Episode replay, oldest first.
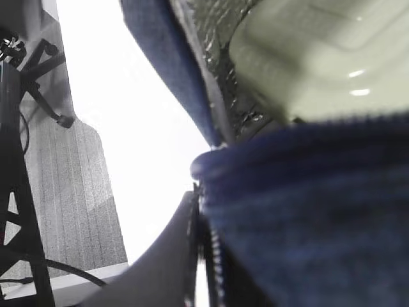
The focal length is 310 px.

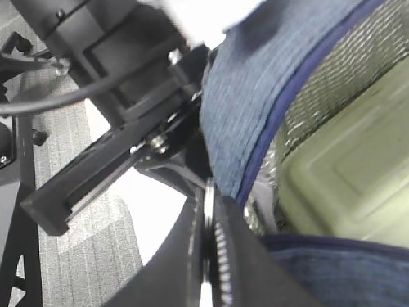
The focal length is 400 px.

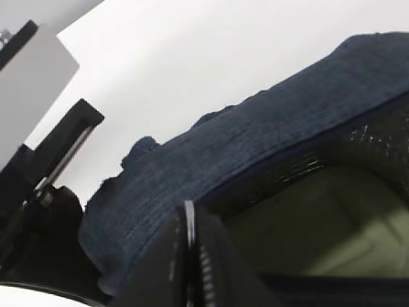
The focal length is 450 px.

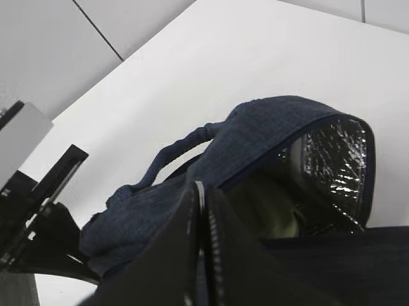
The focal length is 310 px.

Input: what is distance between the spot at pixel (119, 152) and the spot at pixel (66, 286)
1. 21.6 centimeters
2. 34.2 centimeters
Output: 1. 21.6 centimeters
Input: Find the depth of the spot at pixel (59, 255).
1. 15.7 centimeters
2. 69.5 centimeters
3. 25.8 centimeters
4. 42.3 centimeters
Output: 3. 25.8 centimeters
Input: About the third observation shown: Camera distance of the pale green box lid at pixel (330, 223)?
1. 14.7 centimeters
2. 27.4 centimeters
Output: 2. 27.4 centimeters
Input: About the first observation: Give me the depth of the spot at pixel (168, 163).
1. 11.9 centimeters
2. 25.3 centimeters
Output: 2. 25.3 centimeters
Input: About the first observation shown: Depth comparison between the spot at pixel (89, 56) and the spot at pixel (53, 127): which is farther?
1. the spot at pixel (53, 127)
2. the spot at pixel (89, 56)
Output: 1. the spot at pixel (53, 127)
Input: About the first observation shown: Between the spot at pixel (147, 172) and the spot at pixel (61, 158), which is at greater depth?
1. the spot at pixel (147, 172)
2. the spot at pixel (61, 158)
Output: 2. the spot at pixel (61, 158)
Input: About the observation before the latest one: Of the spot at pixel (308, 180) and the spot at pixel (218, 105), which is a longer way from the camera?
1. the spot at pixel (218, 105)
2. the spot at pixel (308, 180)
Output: 1. the spot at pixel (218, 105)
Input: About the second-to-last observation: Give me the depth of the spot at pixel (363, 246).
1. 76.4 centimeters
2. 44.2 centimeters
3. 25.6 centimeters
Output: 3. 25.6 centimeters
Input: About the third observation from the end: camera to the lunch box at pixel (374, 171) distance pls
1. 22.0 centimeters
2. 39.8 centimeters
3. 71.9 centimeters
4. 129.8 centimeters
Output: 1. 22.0 centimeters
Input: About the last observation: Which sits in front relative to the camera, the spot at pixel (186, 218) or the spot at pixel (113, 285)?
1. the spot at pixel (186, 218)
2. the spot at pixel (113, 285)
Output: 2. the spot at pixel (113, 285)
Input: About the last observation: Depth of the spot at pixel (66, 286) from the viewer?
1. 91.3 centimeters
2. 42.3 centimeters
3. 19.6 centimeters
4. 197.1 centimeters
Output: 2. 42.3 centimeters
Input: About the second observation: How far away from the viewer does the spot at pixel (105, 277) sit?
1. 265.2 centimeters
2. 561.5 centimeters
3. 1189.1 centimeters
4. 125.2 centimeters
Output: 4. 125.2 centimeters
